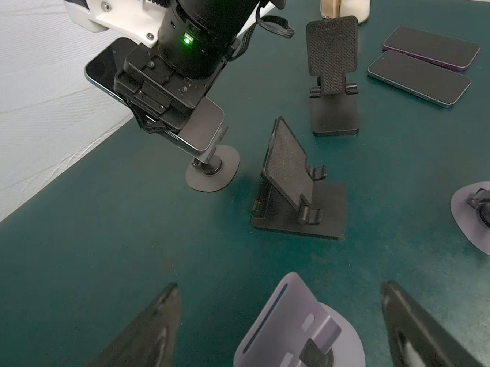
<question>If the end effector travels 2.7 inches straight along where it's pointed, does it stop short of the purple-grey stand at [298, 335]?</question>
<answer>No.</answer>
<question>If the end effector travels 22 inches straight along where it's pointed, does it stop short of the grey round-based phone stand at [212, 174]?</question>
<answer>No.</answer>
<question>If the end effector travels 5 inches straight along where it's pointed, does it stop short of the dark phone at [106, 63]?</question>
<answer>Yes.</answer>
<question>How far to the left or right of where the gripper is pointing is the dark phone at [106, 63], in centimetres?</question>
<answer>Left 18.8 centimetres.</answer>
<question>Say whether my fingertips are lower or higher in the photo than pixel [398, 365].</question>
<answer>Higher.</answer>
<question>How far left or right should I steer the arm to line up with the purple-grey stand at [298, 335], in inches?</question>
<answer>Right 0.6 inches.</answer>
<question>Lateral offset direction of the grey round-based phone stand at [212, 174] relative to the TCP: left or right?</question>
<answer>Left.</answer>
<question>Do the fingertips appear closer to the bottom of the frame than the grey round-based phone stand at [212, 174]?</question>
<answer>Yes.</answer>
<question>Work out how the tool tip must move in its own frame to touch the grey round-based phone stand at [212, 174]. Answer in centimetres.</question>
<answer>Left 9.8 centimetres, then down 10.0 centimetres, then forward 26.0 centimetres.</answer>
